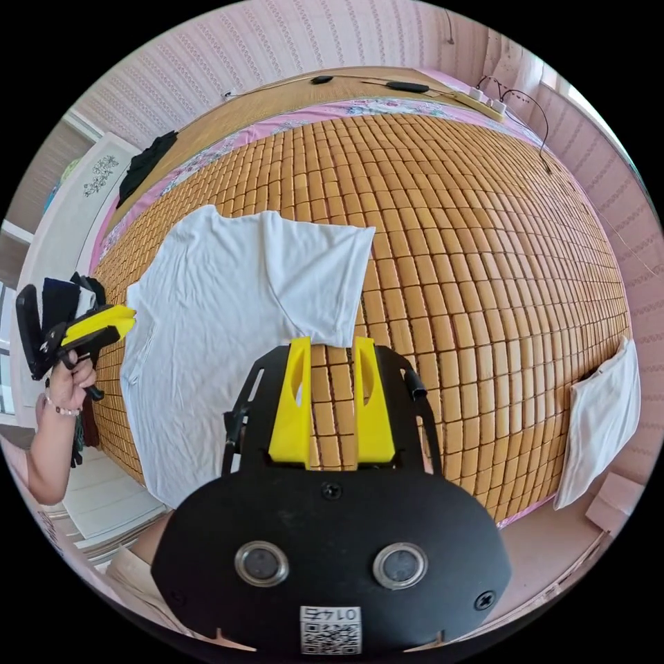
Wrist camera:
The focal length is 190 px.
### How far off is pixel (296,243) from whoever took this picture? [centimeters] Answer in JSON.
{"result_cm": 24.6}

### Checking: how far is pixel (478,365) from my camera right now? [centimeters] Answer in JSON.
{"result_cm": 18.9}

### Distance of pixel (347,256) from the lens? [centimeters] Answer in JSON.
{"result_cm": 23.1}

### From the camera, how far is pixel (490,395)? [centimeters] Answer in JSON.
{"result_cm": 18.1}

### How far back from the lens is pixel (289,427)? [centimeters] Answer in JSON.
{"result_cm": 6.6}

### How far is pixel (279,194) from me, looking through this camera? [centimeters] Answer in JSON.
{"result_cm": 27.3}

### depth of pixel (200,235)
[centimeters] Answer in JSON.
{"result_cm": 28.6}

